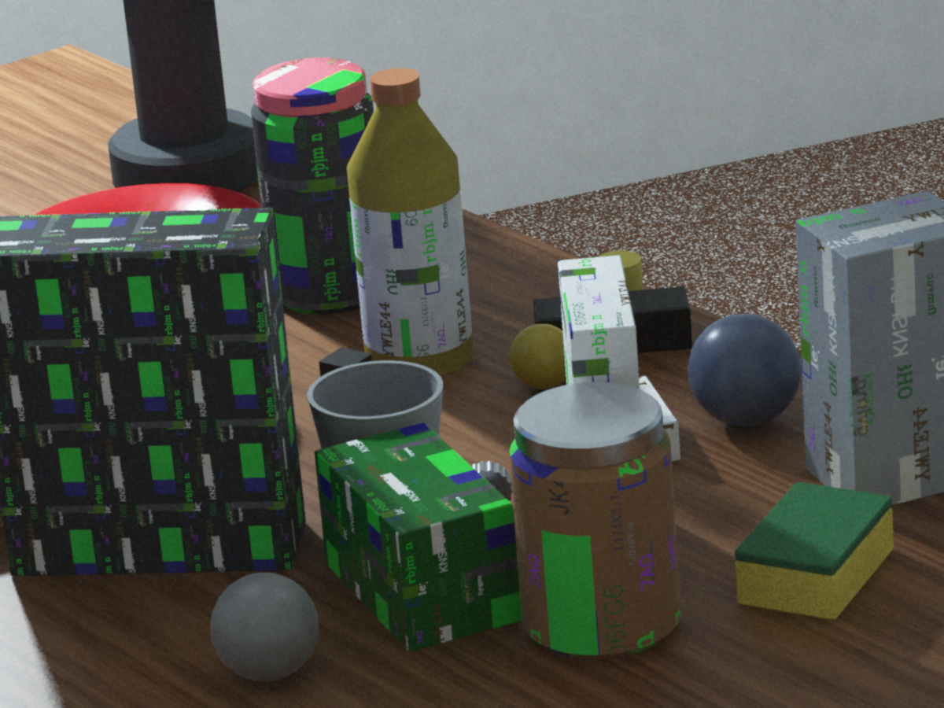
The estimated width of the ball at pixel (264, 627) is 0.06 meters.
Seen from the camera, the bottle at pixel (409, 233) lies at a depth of 2.23 meters.
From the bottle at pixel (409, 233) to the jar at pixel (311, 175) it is 0.12 meters.
